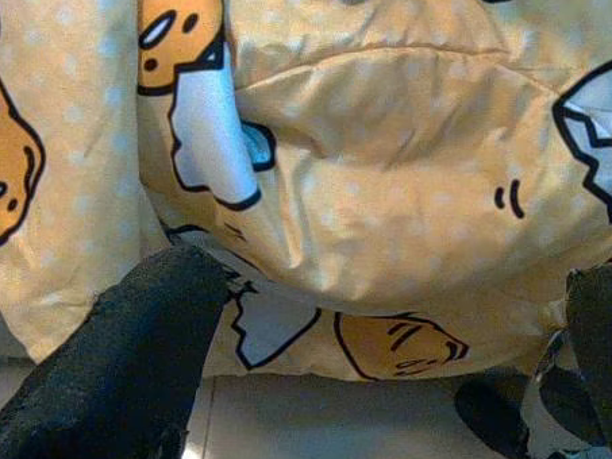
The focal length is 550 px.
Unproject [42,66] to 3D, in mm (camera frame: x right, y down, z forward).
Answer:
(-154, -96, 336)

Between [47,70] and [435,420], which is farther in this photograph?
[435,420]

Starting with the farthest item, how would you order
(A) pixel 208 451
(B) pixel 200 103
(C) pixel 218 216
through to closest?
(A) pixel 208 451 > (C) pixel 218 216 > (B) pixel 200 103

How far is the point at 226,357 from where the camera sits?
56.5 cm

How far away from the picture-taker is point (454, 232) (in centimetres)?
36.0

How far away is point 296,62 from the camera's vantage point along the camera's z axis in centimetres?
33.6

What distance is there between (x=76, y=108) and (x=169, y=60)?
6.1 cm

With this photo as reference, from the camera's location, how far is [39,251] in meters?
0.357

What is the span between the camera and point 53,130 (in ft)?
1.115

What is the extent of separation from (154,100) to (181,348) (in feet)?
0.950

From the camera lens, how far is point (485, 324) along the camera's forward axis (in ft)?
1.670

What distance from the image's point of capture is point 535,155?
345 mm

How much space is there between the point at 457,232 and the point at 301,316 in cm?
24.3

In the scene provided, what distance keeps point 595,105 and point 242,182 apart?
0.747ft

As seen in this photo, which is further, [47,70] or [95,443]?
[47,70]

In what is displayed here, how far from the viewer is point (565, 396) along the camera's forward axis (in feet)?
1.572

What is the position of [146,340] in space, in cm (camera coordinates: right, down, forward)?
(-2.0, 1.4, 7.2)

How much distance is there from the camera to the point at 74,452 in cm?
6.0

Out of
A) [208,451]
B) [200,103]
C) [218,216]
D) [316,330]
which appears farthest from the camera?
[208,451]

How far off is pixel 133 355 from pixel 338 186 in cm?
30.5

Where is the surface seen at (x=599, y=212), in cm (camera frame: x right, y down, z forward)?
(19.7, -1.1, 35.3)

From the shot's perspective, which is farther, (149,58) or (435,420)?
(435,420)

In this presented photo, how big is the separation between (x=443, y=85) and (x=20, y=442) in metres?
0.325
